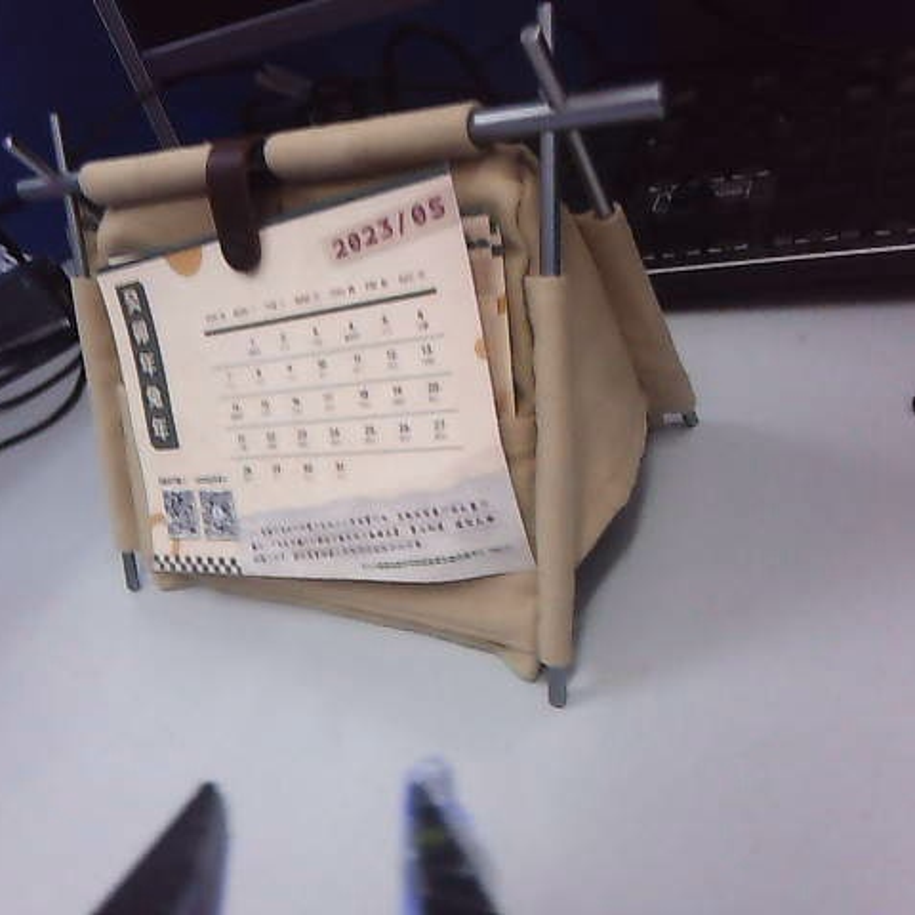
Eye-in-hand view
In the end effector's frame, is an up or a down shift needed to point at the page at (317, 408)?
down

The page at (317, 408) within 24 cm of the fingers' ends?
yes

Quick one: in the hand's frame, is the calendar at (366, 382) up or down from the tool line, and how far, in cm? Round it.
3 down

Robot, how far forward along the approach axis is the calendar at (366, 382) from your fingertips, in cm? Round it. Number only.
16

